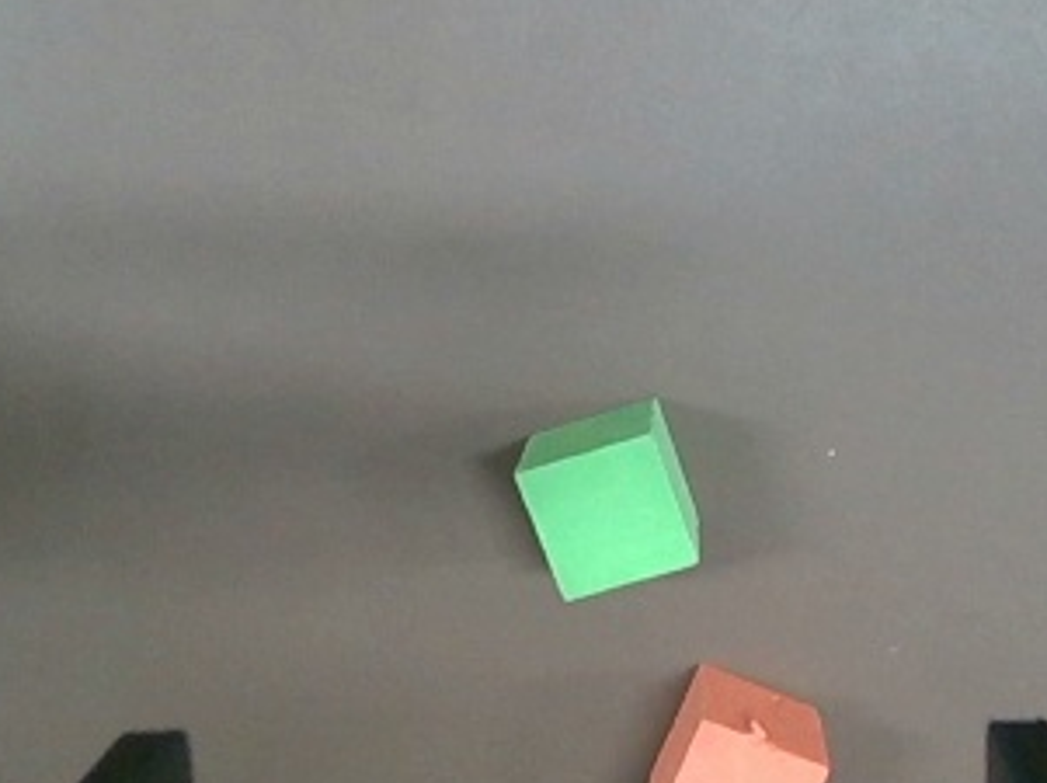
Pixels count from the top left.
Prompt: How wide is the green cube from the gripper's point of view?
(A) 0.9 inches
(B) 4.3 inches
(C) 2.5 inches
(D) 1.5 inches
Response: C

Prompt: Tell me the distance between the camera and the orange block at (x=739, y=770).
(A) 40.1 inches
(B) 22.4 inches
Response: B

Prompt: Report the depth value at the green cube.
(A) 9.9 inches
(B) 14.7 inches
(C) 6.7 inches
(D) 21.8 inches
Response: D

